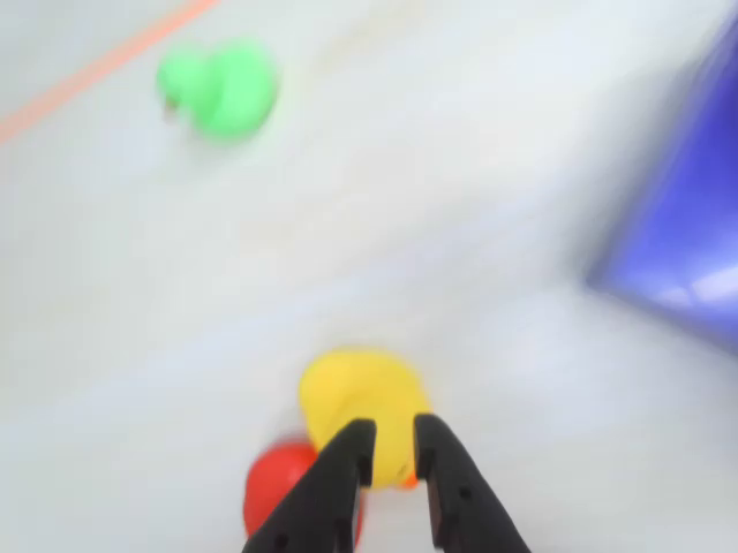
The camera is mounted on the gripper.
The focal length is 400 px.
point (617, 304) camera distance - 17.7 centimeters
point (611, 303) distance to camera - 17.7 centimeters
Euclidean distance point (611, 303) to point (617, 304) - 0.2 centimeters
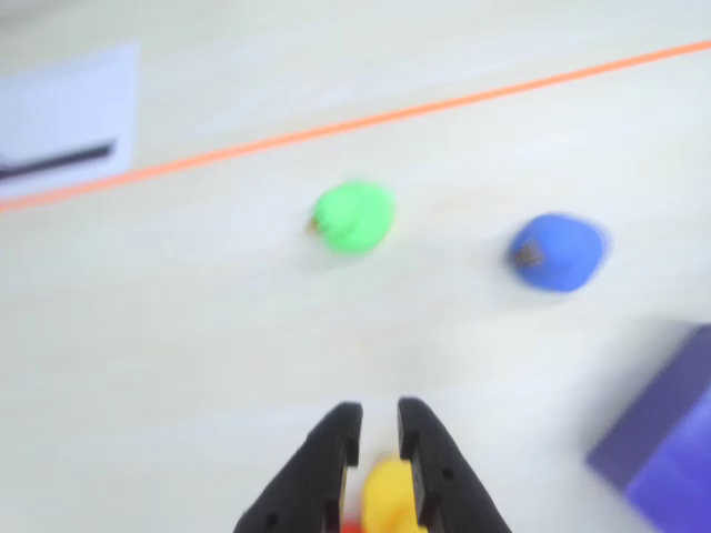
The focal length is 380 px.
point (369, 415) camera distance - 24.1 centimeters
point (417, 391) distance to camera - 24.0 centimeters
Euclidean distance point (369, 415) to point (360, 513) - 5.4 centimeters
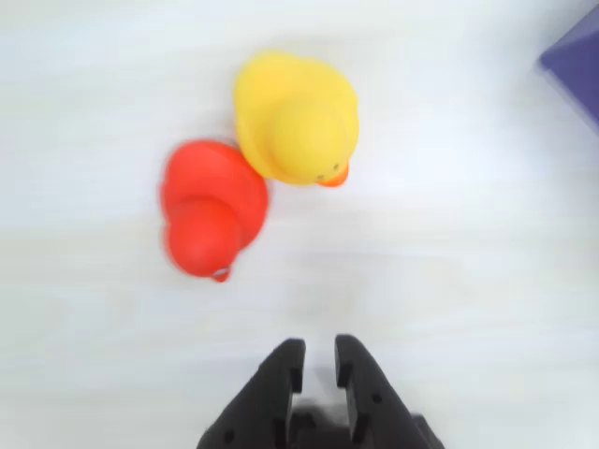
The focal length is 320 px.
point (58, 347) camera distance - 20.2 centimeters
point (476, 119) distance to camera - 17.5 centimeters
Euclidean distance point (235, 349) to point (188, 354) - 2.8 centimeters
